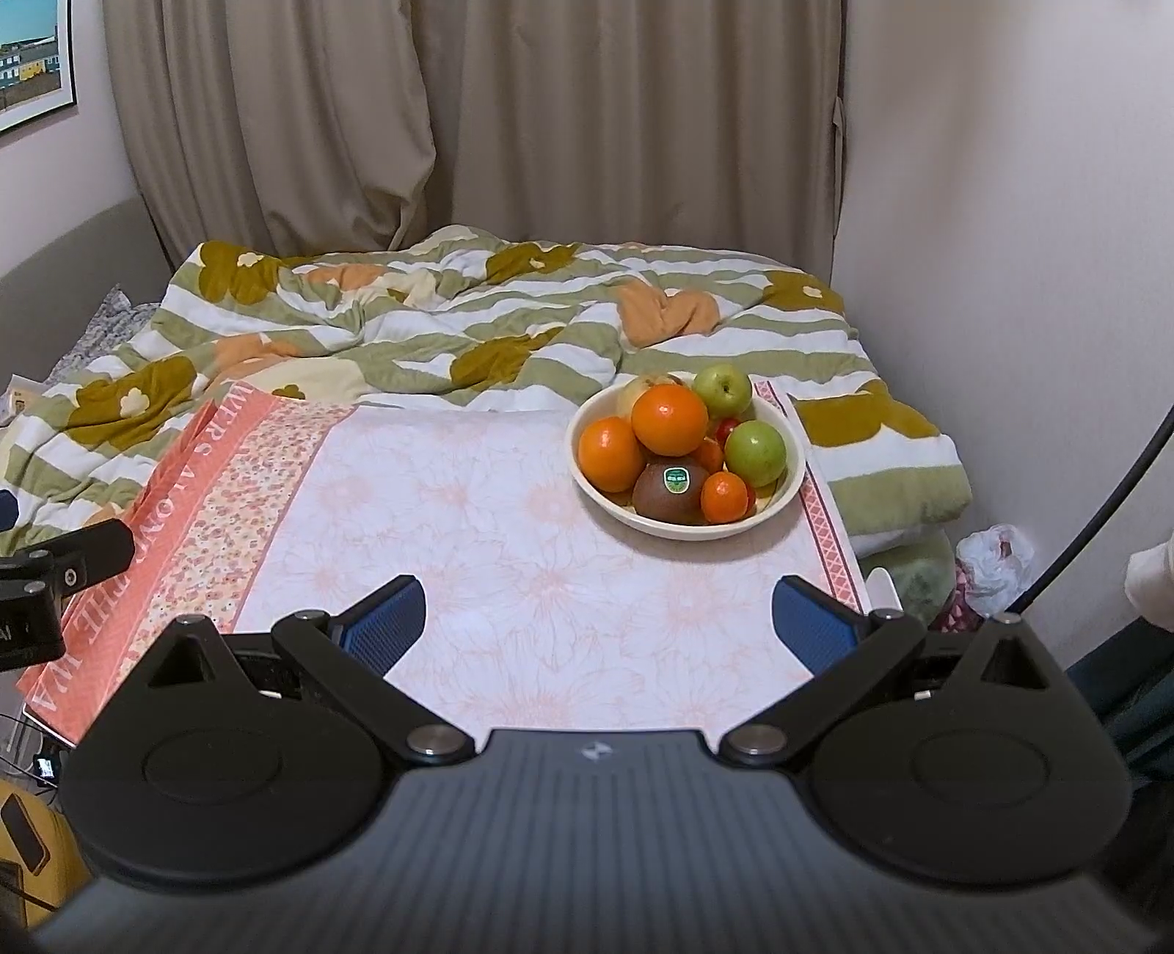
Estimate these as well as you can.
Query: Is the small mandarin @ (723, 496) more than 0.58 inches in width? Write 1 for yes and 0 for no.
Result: 1
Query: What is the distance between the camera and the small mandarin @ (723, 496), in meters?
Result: about 0.382 meters
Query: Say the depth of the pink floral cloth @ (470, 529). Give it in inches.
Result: about 16.7 inches
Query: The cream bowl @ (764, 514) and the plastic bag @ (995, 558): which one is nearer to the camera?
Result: the cream bowl
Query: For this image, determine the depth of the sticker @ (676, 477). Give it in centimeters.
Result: about 39.8 centimeters
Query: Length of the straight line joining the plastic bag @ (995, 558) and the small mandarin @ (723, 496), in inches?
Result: about 24.9 inches
